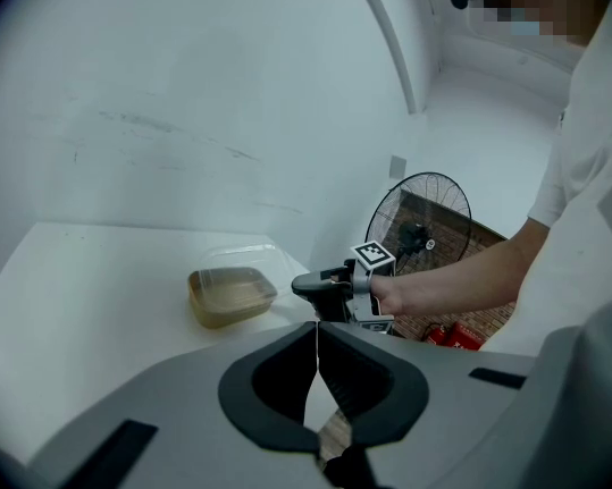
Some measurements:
Which one is closer up, the surface at x=380, y=360 or the surface at x=199, y=322? Tell me briefly. Looks like the surface at x=380, y=360.
I need to know which of the surface at x=253, y=320 and the surface at x=277, y=195 is farther from the camera. Answer in a sentence. That's the surface at x=277, y=195.
Measure the surface at x=256, y=160 to the surface at x=343, y=190, straight line. Answer in a sentence. I get 619mm.
what is distance of the surface at x=409, y=126 to the camera
Tell me briefly. 1275mm.
Between the surface at x=380, y=360 and the surface at x=409, y=126, how far is it? Tell me briefly. Around 1940mm, point to point.
